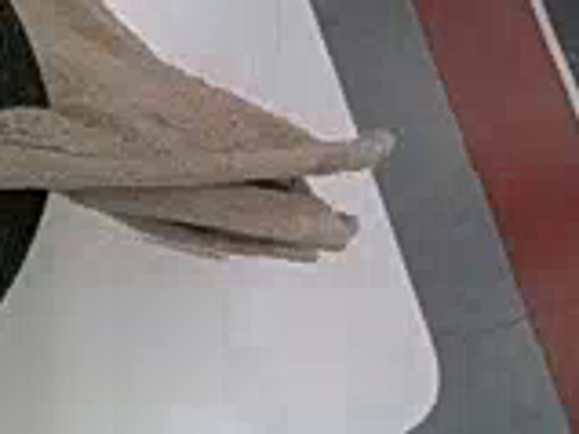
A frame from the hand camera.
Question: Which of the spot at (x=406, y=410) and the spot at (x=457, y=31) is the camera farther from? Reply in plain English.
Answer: The spot at (x=457, y=31) sits farther back.

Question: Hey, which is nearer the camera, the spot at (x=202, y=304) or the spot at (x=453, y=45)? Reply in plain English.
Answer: The spot at (x=202, y=304), it seems.

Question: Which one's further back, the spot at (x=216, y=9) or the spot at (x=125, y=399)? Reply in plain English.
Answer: The spot at (x=216, y=9), by depth.

